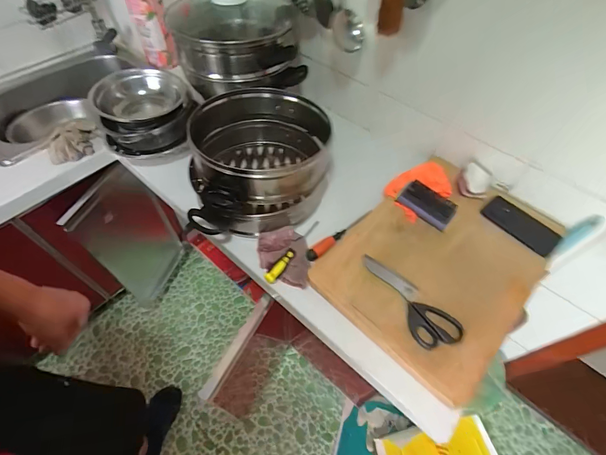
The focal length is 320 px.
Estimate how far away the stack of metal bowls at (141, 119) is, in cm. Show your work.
Edges: (86, 105), (198, 105)
Physical size: about 30.0 cm
Size in the image = 198 - 86 = 112 px
Depth = focal length * physical size / size in the image = 320 * 30.0 / 112 = 85.7 cm
